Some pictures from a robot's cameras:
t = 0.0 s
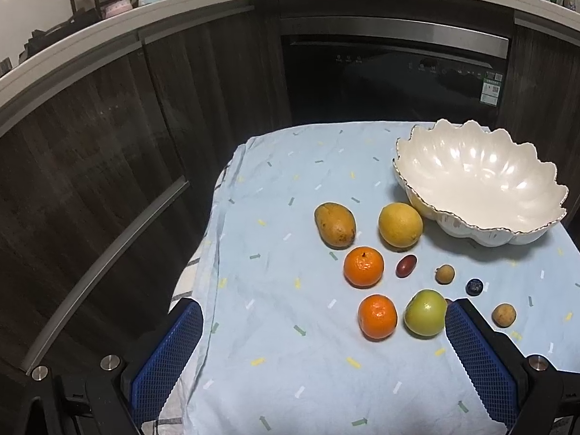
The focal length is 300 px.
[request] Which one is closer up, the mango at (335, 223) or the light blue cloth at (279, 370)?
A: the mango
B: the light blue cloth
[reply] B
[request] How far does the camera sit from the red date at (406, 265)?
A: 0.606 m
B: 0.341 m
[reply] B
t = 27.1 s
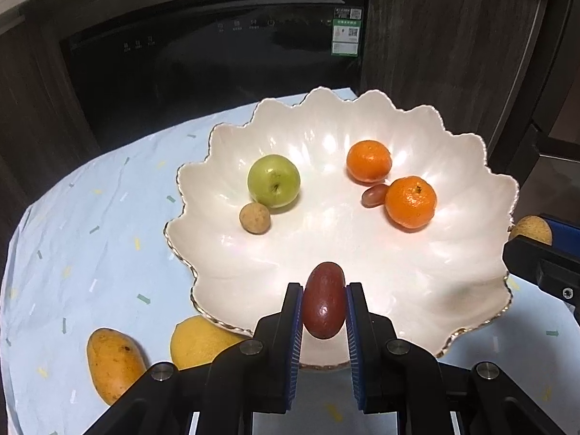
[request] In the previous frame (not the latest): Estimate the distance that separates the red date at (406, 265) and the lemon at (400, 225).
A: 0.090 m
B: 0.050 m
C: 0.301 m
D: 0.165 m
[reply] B
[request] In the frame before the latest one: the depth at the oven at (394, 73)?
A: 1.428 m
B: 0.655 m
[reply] B
